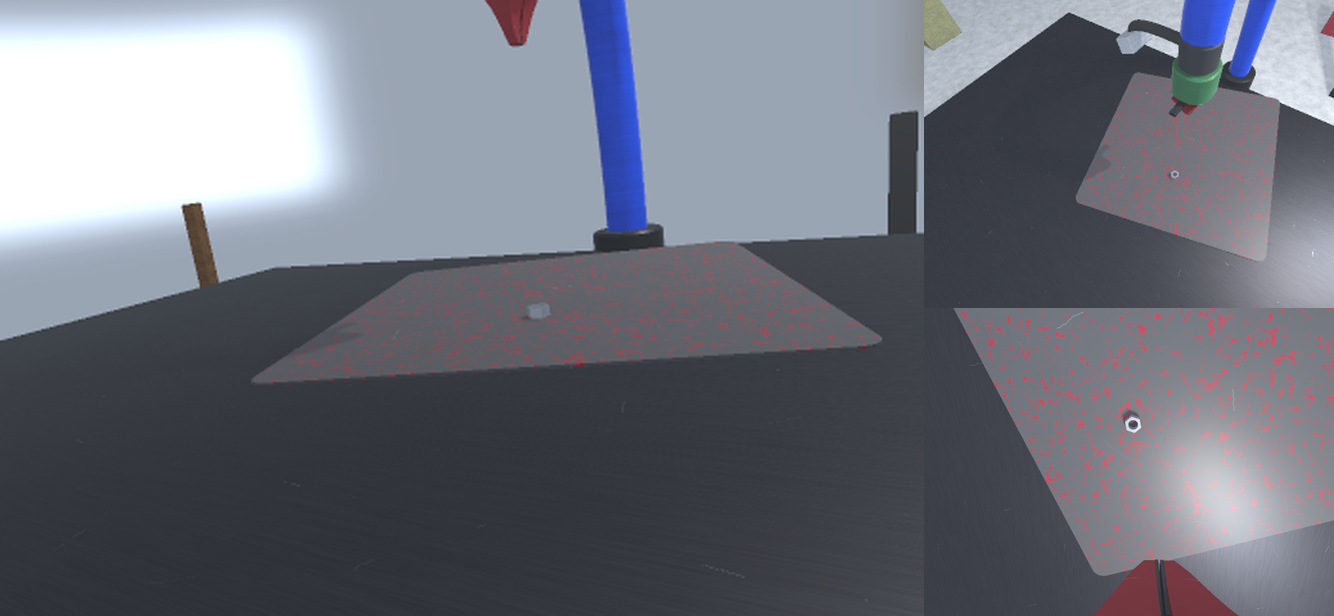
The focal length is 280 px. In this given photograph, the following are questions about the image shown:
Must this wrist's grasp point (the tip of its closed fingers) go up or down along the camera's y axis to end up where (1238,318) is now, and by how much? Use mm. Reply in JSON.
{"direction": "up", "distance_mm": 181}

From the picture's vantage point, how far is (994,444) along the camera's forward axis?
326mm

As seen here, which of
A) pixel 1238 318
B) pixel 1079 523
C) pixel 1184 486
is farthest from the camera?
pixel 1079 523

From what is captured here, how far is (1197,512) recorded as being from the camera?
35.6 cm

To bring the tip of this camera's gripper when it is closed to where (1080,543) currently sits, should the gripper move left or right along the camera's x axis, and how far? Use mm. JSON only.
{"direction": "left", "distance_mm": 79}

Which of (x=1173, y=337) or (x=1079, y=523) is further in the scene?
(x=1079, y=523)

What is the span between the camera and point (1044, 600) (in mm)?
433

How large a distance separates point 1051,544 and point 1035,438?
156 mm

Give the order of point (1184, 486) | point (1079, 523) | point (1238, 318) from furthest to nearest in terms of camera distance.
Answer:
point (1079, 523) → point (1184, 486) → point (1238, 318)

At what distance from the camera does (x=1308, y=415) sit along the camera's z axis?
0.986ft

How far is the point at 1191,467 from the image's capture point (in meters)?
0.33

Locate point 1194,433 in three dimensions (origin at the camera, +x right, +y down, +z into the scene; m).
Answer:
(0.073, -0.032, 0.312)

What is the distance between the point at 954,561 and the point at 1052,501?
0.19 meters

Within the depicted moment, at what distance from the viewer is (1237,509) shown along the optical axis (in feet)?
1.16

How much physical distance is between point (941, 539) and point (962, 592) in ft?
0.34

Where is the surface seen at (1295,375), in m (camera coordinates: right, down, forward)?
(0.170, -0.089, 0.284)

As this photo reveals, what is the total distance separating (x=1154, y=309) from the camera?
0.26 metres

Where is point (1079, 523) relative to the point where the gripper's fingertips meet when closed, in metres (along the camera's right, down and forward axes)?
(-0.077, 0.037, 0.249)

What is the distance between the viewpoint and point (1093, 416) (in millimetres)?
307

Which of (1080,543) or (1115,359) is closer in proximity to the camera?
(1115,359)

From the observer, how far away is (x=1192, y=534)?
371mm

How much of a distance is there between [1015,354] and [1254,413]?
0.26m

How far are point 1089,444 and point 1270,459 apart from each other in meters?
0.21

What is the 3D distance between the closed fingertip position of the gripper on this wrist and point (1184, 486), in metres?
0.23

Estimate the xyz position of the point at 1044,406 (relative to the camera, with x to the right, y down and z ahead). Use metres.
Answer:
(-0.093, -0.061, 0.304)

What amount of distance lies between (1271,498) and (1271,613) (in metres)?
0.21
